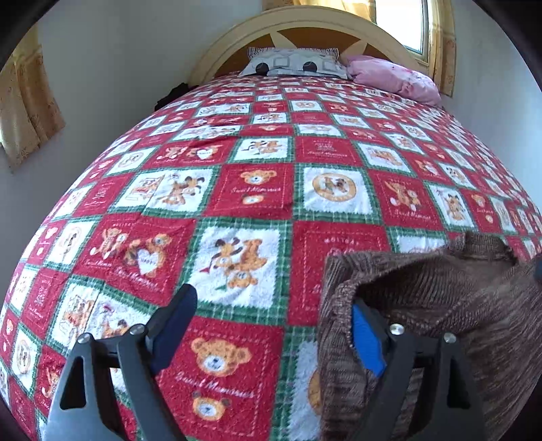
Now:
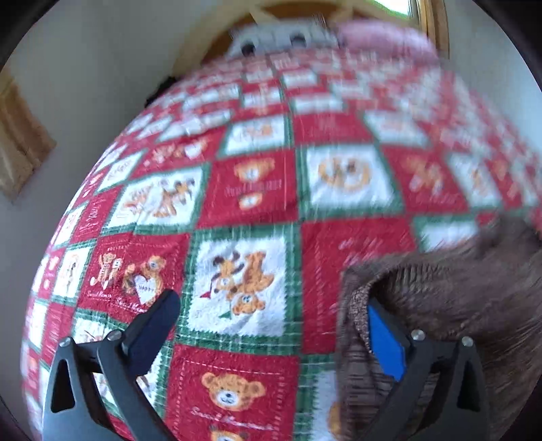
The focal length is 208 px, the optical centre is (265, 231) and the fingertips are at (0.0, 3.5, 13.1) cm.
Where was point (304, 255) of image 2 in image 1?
[293, 246]
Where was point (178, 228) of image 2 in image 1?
[186, 214]
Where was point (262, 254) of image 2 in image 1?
[258, 241]
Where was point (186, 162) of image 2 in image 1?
[198, 162]
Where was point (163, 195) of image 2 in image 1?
[174, 186]
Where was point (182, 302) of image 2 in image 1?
[181, 275]
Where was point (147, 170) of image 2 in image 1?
[160, 164]
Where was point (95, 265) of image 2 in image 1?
[97, 238]
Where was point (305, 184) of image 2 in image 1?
[300, 192]
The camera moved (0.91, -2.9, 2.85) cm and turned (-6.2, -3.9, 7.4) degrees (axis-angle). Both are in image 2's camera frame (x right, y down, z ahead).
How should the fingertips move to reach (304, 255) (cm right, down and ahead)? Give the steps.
Same point in image 1: (293, 246)
Lens distortion: small
Without the rotation = (293, 246) rotated by (6.2, 3.9, -7.4) degrees = (308, 219)
Parallax in y = 219 - 255 = -36 px
Pixels from centre = 219 - 231 = -12 px
Depth = (focal length * move down - pixels from centre * move ahead) / parallax = (208 * (-2.9) - (-12) * 2.85) / (-36) = (-603.2 - (-34.2)) / (-36) = -569 / (-36) = 15.8 cm
Right of the camera = (x - centre x) * depth / focal length = (304 - 265) * 15.8 / 208 = 3.0 cm
Down from the camera = (y - centre y) * depth / focal length = (255 - 231) * 15.8 / 208 = 1.8 cm
Offset = (right, down, depth) - fingertips = (3.0, 1.8, 15.8) - (0.0, 3.5, 13.1) = (3.0, -1.7, 2.7) cm
Would the fingertips close on that exact spot? no
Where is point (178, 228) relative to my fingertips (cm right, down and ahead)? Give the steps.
Same point in image 1: (186, 214)
Lens distortion: small
Without the rotation = (186, 214) rotated by (6.2, 3.9, -7.4) degrees = (198, 201)
Parallax in y = 201 - 228 = -27 px
Pixels from centre = 201 - 231 = -30 px
Depth = (focal length * move down - pixels from centre * move ahead) / parallax = (208 * (-2.9) - (-30) * 2.85) / (-27) = (-603.2 - (-85.5)) / (-27) = -517.7 / (-27) = 19.2 cm
Right of the camera ≈ -8.5 cm
Down from the camera ≈ -0.3 cm
Offset = (right, down, depth) - fingertips = (-8.5, -0.3, 19.2) - (0.0, 3.5, 13.1) = (-8.5, -3.8, 6.1) cm
Would the fingertips close on that exact spot? no
